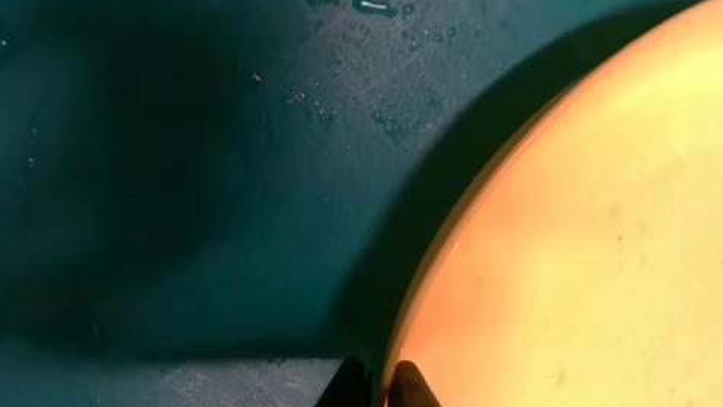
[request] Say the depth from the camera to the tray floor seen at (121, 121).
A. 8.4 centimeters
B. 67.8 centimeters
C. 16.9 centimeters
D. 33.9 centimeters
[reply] A
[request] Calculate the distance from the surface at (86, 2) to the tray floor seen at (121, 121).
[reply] 1.9 centimeters.
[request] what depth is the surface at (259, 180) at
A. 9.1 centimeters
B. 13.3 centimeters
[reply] A
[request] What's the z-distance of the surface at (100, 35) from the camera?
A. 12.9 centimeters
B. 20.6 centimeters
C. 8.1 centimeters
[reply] C
